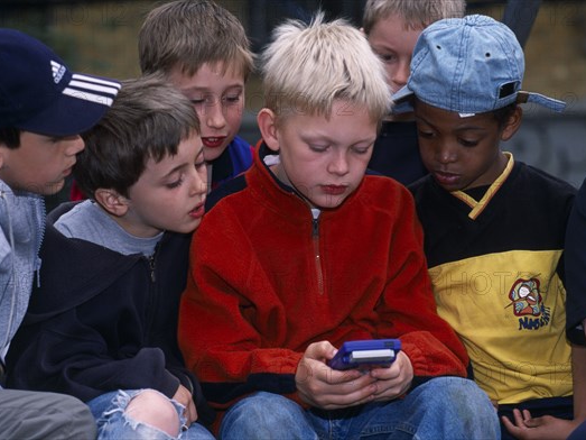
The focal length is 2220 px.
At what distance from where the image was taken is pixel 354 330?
6.21 meters

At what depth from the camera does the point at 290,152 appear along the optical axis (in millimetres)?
6102

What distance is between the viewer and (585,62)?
18.2 metres

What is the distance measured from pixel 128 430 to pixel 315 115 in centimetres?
115

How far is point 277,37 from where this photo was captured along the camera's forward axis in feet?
21.8

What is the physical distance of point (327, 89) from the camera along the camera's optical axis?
5992 mm

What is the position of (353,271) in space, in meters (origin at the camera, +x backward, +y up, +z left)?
(-6.17, -0.14, -0.17)

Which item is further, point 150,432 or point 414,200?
point 414,200

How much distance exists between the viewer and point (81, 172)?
20.2 ft

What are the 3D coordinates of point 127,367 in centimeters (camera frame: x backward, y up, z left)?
(-563, -37, 42)

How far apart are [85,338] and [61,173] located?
434mm

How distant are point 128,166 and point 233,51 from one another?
46.1 inches

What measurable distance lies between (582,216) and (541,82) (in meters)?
12.5

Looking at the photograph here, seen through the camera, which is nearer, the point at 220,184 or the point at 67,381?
the point at 67,381

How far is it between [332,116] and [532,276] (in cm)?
79

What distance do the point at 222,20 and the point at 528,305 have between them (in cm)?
160

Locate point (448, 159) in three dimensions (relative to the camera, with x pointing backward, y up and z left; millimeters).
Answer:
(-6309, 171, -443)

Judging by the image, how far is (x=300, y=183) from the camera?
20.0ft

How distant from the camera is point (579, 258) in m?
5.83

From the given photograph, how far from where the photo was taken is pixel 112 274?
5910 millimetres

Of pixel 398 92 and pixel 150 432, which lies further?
pixel 398 92
